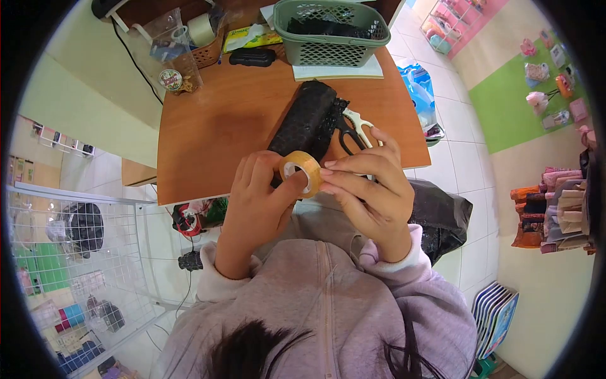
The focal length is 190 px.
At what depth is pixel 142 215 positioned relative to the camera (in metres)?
0.993

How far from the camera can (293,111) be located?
308 millimetres

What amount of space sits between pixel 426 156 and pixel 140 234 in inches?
61.73

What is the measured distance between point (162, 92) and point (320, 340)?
1.944 ft

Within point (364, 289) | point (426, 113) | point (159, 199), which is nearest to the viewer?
point (364, 289)

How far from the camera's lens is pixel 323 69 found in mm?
358

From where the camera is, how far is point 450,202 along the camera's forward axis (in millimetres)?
879

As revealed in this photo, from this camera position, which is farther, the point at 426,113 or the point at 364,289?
the point at 426,113

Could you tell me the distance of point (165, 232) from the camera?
0.980m

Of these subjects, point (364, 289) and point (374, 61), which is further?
point (374, 61)

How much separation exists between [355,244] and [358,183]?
0.312 meters

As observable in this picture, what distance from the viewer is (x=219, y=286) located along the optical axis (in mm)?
269

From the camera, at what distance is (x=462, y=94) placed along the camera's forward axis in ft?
3.830

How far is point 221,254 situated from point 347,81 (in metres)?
0.410

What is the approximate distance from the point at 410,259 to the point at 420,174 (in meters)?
1.059

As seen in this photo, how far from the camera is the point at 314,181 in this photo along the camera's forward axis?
182mm

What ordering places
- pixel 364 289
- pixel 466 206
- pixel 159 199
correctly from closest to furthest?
pixel 364 289, pixel 159 199, pixel 466 206

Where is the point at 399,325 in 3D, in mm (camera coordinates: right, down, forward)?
(111, 149, 168)

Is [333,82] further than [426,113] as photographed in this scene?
No

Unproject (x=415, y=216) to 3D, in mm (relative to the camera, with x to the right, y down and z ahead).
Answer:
(550, 101, 850)

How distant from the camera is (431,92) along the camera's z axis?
0.389 m

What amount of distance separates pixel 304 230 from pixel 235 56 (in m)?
0.472

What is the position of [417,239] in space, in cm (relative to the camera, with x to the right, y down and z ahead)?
(18.5, 7.1, 27.4)
